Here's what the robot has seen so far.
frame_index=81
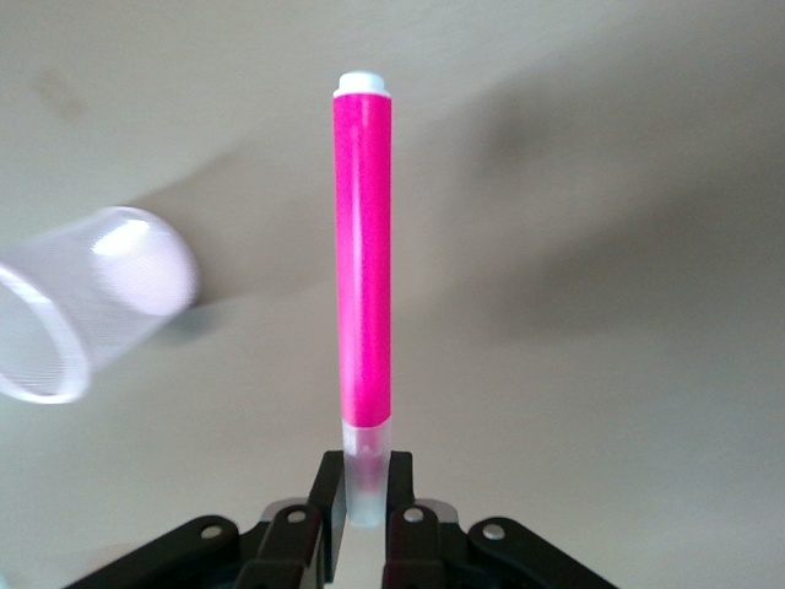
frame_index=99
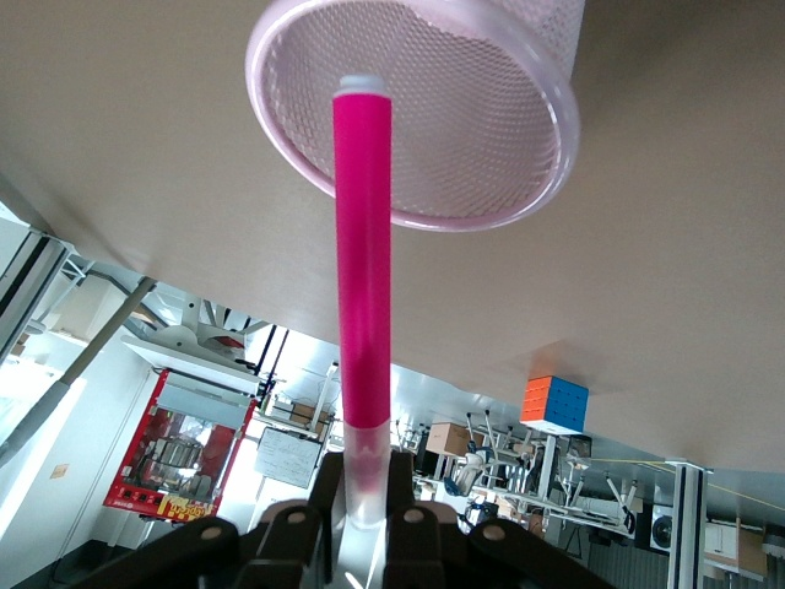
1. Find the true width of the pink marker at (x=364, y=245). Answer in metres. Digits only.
0.013
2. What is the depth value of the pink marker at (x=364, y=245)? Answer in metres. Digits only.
0.116
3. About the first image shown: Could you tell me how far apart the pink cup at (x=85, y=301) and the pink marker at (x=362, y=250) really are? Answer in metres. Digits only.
0.200
